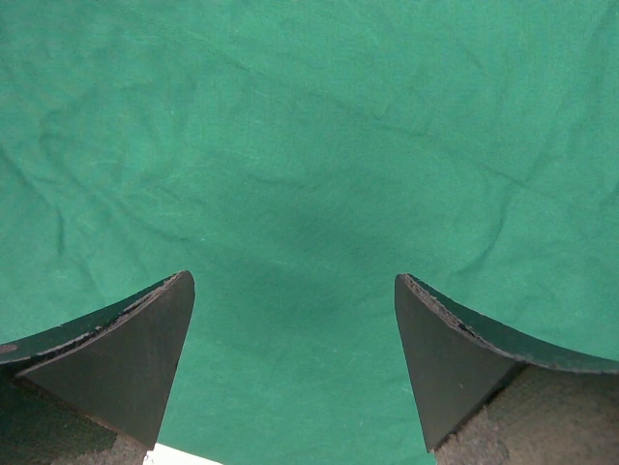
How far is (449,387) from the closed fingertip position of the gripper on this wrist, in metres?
0.072

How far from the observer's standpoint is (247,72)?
26.0 cm

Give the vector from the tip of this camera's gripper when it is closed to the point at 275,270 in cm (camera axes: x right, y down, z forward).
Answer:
(-1.9, 0.8, 13.3)

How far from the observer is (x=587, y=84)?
0.271m

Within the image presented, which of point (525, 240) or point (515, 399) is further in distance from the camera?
point (525, 240)

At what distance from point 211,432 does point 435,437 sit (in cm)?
24.9

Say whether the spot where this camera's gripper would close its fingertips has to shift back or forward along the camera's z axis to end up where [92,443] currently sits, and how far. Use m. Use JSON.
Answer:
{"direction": "back", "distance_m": 0.068}

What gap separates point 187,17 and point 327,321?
23.5 centimetres

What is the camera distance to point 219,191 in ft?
0.892

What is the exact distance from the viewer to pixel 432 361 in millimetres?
106

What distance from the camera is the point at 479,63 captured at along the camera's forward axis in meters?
0.266

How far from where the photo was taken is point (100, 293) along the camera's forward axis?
0.916 feet

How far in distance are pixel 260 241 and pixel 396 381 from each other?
0.153 metres

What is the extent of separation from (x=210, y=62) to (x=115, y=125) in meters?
0.079

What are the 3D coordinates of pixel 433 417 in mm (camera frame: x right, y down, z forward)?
(35, 50, 105)

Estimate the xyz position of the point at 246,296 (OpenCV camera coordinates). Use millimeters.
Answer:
(-46, 45, 285)

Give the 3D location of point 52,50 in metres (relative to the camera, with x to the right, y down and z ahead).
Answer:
(-0.171, -0.125, 0.252)

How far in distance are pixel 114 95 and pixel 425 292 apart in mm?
248

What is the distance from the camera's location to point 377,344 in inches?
11.59

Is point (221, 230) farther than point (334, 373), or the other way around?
point (334, 373)

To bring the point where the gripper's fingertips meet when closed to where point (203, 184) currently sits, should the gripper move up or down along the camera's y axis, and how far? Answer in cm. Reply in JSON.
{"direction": "up", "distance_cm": 5.4}

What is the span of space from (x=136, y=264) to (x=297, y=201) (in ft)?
0.415

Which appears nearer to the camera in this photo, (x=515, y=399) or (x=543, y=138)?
(x=515, y=399)

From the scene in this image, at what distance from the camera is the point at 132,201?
0.270 metres

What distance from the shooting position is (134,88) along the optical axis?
10.18 inches
